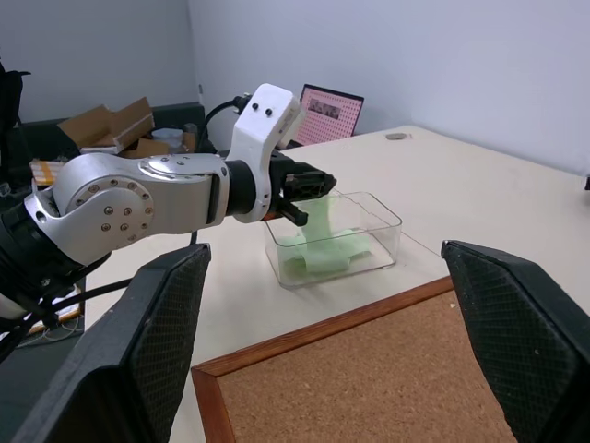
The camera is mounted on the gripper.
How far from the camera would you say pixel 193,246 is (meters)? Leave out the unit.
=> 0.099
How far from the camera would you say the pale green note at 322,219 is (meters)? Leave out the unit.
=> 0.425
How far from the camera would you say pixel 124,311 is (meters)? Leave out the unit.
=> 0.065
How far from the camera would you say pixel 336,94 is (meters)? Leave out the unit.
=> 1.008
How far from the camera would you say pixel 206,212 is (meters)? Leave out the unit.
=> 0.276
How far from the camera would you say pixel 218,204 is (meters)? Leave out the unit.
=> 0.275
